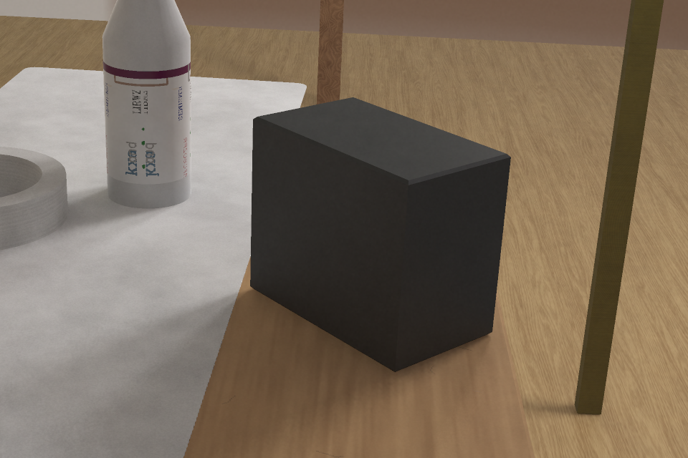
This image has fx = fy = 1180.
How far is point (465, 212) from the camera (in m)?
0.512
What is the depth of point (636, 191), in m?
3.481
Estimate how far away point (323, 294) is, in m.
0.542
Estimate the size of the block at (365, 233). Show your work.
Real size: about 12.2 cm
Edge pixels: (251, 221), (501, 248)
Size in pixels = sqrt((501 - 251)^2 + (248 - 221)^2) = 251 px
